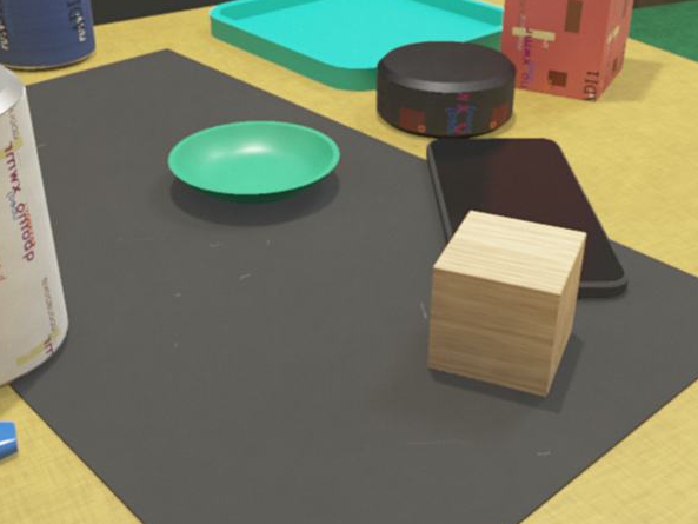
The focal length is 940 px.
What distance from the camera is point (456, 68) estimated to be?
561 mm

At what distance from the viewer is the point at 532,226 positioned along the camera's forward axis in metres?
0.37

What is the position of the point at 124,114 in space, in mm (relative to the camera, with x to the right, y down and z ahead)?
(-140, -92, 587)

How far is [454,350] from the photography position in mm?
360

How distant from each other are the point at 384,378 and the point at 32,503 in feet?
0.44

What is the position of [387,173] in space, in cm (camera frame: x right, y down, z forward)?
(2.1, -4.8, 51.6)

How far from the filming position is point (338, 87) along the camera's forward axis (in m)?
0.63

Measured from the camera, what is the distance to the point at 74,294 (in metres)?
0.41

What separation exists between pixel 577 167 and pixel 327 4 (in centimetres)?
34.0

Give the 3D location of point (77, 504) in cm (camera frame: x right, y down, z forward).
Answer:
(-8.9, 7.9, 30.9)

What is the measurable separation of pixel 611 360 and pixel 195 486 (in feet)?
0.56

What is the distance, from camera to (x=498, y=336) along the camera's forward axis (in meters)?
0.35

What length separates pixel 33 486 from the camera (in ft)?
1.03

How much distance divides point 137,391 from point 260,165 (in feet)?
0.63

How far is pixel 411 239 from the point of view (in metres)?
0.46

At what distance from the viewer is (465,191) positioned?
1.576 feet
